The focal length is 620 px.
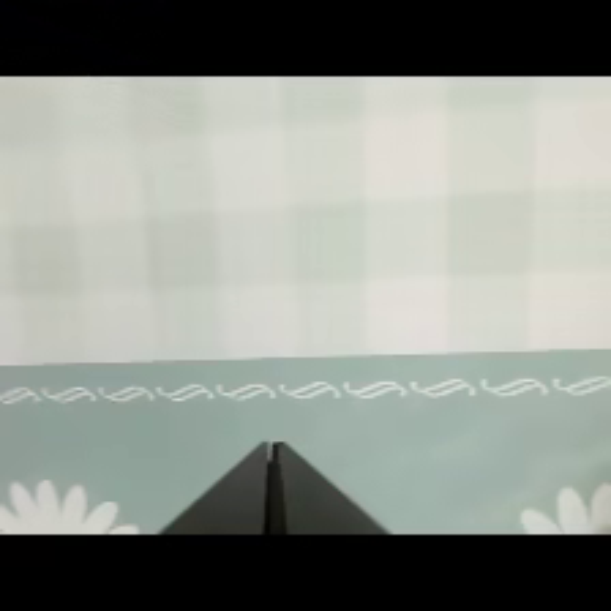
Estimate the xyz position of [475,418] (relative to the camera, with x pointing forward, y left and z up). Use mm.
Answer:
(348, -117, -44)

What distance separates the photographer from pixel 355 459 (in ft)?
1.191

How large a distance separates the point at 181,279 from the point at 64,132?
105 millimetres

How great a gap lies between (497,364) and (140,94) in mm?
244

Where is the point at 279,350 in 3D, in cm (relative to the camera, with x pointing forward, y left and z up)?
(35.9, -0.8, -0.6)

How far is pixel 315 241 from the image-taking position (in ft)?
1.127

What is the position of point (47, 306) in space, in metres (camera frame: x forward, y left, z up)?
(0.375, 0.130, 0.020)

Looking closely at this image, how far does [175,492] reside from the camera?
0.385 m

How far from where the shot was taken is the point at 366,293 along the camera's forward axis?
34.5 cm

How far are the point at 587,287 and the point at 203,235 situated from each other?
207mm

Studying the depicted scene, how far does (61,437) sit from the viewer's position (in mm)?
390

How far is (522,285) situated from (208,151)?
0.183 meters

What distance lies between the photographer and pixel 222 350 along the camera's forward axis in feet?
1.194

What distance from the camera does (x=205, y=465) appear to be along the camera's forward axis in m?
0.378

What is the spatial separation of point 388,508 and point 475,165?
197mm

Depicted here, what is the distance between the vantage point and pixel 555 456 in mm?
344

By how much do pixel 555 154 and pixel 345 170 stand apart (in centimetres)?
10.4

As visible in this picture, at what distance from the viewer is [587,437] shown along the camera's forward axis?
0.340 metres
